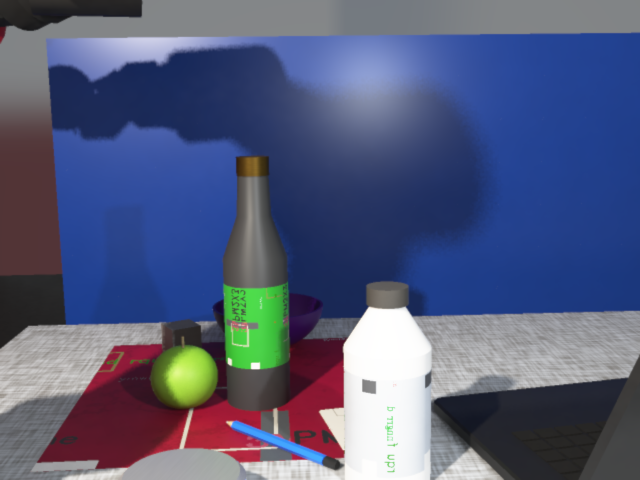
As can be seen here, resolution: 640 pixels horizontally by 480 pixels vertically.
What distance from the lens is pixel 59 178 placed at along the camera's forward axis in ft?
3.809

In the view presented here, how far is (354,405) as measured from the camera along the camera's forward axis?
1.755ft

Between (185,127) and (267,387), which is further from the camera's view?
(185,127)

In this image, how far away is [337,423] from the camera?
0.662 meters

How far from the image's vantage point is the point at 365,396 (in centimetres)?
52.7

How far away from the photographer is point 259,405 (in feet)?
2.277

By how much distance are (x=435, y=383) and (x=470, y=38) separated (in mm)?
610

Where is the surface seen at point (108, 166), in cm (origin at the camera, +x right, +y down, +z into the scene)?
(-32.5, -11.3, 116.1)

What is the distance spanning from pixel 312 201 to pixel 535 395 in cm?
57.2

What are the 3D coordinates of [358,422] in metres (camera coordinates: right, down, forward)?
(0.027, 0.129, 0.534)

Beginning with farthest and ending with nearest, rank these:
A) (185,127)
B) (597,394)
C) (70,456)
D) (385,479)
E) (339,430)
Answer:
1. (185,127)
2. (597,394)
3. (339,430)
4. (70,456)
5. (385,479)

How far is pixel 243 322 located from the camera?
2.240 ft

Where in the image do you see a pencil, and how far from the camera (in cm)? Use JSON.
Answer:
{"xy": [285, 445], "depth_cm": 60.8}

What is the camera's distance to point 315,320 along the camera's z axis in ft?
2.861

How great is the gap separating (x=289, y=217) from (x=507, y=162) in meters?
0.353

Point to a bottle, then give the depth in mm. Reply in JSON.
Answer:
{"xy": [387, 391], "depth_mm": 521}

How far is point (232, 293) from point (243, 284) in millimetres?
15

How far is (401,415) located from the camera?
524 millimetres

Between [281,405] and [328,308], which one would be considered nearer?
[281,405]
